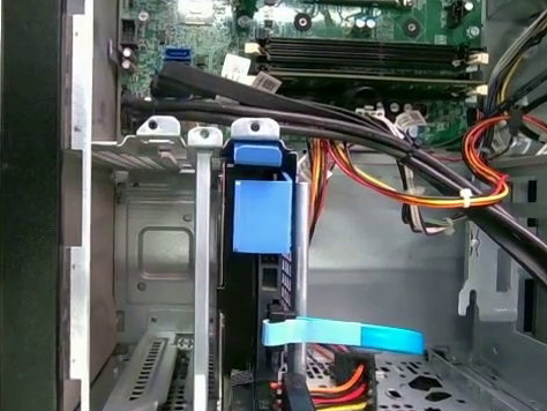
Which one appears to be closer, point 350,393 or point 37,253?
point 37,253

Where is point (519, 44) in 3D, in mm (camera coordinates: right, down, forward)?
(164, -108, 316)

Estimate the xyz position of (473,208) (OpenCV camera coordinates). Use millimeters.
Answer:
(103, 2, 241)

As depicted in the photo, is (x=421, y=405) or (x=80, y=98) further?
(x=421, y=405)

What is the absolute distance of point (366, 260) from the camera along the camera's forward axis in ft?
1.089

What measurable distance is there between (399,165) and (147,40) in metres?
0.179

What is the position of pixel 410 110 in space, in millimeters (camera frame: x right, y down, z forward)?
(90, -63, 307)

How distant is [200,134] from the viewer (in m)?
0.162

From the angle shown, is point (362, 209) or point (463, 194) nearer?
point (463, 194)

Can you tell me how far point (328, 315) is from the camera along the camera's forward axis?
32.7cm

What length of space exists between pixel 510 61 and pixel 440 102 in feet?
0.165

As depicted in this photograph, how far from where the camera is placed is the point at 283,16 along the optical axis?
30.6cm

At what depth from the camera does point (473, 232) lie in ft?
0.916

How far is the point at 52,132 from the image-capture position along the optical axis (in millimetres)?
138

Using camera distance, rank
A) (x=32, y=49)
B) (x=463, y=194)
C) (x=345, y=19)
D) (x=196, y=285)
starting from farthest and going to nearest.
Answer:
(x=345, y=19) > (x=463, y=194) > (x=196, y=285) > (x=32, y=49)

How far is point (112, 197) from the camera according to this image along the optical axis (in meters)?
0.295

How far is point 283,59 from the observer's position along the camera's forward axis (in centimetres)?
29.6

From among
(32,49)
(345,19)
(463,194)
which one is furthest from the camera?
(345,19)

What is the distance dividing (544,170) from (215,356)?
8.38 inches

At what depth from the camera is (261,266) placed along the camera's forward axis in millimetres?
168

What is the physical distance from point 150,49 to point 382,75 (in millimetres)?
154

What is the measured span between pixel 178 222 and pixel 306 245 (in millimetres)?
155

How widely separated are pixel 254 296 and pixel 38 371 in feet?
0.249
